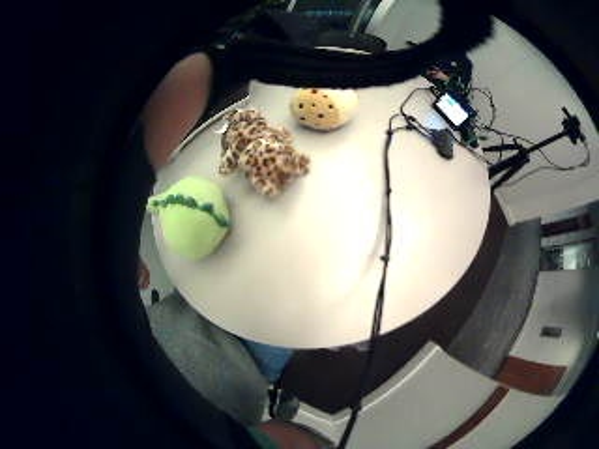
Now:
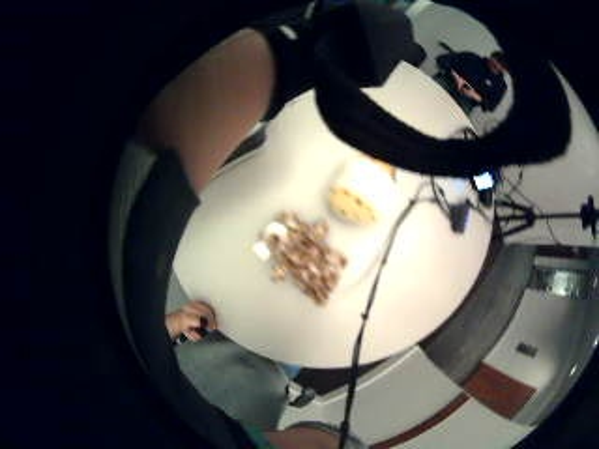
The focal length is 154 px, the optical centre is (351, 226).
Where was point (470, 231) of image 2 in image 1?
[460, 160]
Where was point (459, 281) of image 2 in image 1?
[467, 211]
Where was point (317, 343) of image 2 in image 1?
[282, 290]
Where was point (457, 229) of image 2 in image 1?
[445, 154]
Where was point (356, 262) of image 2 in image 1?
[330, 172]
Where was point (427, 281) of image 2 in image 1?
[425, 201]
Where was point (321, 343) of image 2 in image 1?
[287, 290]
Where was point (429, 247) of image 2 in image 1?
[416, 165]
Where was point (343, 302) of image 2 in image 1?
[315, 218]
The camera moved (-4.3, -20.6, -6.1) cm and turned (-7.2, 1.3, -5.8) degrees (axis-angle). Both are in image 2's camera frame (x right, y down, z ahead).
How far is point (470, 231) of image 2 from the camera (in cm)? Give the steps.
Match in image 1: (460, 160)
Lens distortion: too large to triangulate
Depth ≈ 37.2 cm
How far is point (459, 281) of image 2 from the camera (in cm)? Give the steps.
Match in image 1: (467, 211)
Lens distortion: too large to triangulate
Depth ≈ 35.6 cm
